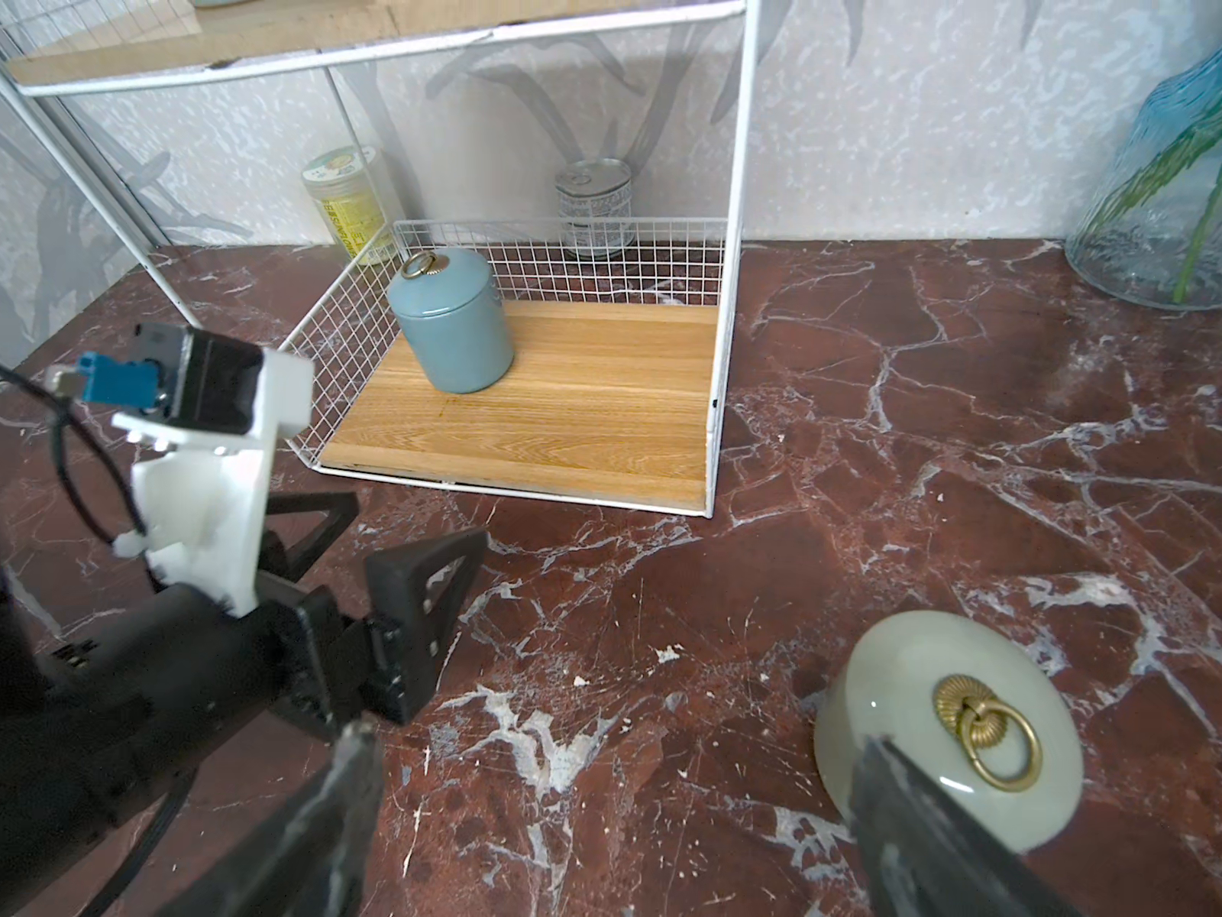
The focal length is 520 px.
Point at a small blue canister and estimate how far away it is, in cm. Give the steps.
Position in the image: (444, 297)
Edge pixels: (406, 334), (501, 304)
Size in the image = √((501 - 406)² + (334 - 304)²) = 100 px
Real size ≈ 7.0 cm
Depth = focal length × real size / size in the image = 520 × 7.0 / 100 = 36.4 cm
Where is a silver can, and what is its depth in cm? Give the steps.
Position in the image: (593, 183)
Edge pixels: (560, 209), (630, 207)
Size in the image = √((630 - 560)² + (209 - 207)²) = 70 px
Real size ≈ 6.7 cm
Depth = focal length × real size / size in the image = 520 × 6.7 / 70 = 49.8 cm
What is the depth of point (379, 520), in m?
0.366
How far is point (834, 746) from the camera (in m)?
0.212
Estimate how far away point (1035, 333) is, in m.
0.397
